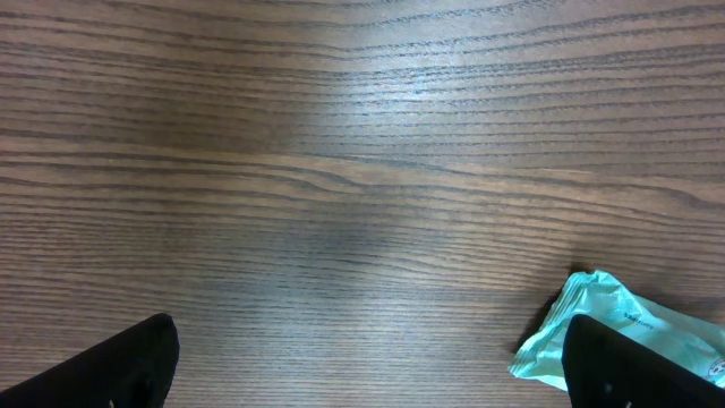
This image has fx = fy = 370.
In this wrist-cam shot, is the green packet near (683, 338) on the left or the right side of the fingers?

right

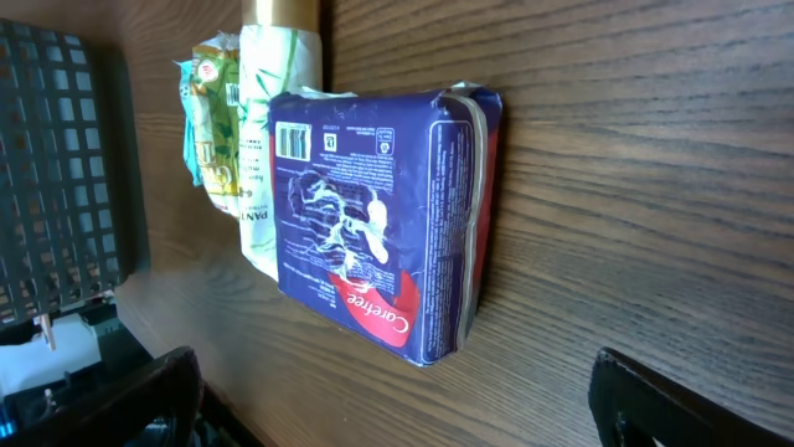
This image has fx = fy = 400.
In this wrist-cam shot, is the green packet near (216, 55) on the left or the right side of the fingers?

left

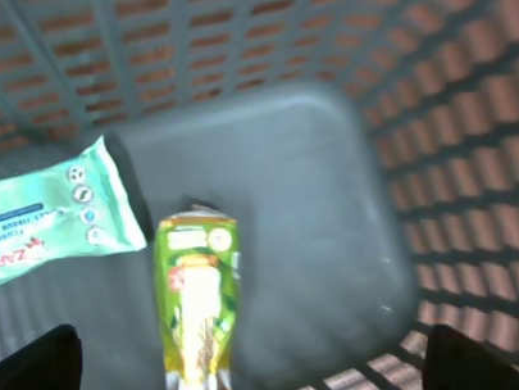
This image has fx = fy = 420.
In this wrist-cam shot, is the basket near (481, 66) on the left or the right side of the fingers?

right

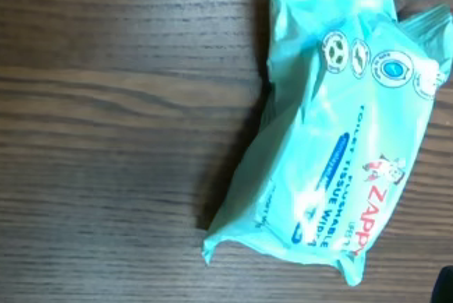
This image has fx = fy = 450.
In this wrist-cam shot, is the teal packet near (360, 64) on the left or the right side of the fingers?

right

